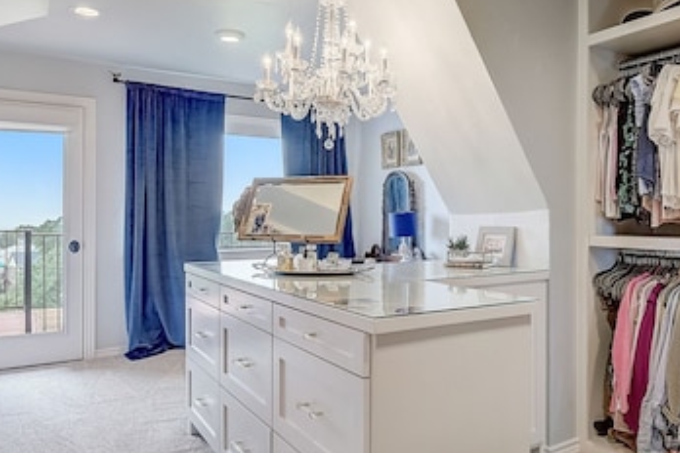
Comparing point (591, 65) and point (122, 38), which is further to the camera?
point (122, 38)

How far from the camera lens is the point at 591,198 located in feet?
8.47

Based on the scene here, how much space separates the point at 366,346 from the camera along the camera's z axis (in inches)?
56.3

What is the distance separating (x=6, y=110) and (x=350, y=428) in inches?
154

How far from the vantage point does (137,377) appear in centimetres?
411

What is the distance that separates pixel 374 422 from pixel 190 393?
1840mm

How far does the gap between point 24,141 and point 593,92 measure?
3.93 metres

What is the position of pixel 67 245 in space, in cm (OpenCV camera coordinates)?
(-201, 14, 456)

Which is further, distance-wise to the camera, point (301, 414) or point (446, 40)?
point (446, 40)

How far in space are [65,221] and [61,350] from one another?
966 mm

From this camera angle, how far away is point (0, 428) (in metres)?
3.27

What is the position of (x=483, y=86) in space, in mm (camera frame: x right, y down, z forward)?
(636, -612, 2420)

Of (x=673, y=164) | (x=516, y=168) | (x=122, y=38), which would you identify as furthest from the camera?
(x=122, y=38)

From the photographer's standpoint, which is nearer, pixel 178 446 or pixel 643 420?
pixel 643 420

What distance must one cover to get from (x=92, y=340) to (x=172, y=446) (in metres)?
2.03

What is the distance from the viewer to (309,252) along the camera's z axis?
245 centimetres

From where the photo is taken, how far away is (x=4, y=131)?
14.3 ft

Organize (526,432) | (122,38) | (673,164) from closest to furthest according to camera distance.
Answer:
(526,432), (673,164), (122,38)

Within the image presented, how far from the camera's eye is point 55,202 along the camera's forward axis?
453cm

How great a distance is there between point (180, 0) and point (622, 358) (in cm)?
285

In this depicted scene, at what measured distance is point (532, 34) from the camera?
2463mm

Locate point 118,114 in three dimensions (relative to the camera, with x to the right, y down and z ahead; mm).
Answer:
(-1688, -876, 4662)

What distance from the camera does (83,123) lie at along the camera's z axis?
4.54 meters
